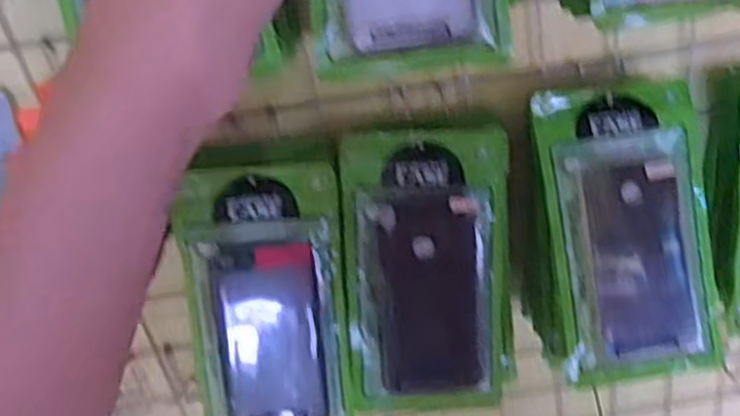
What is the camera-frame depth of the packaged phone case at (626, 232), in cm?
54.3
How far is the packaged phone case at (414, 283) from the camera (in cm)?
56.7
